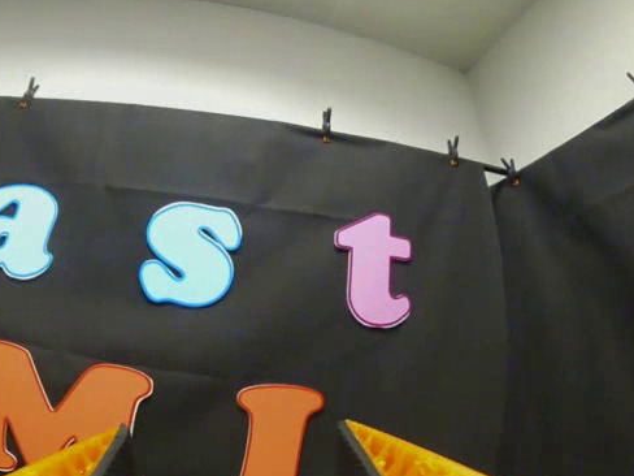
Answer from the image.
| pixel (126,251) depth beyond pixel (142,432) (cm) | 9.9 |
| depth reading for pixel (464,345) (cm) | 72.7 |
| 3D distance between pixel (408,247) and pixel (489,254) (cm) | 19.0 |
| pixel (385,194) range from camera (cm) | 79.7 |
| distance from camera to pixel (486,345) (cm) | 73.8 |
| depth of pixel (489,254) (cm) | 81.4 |
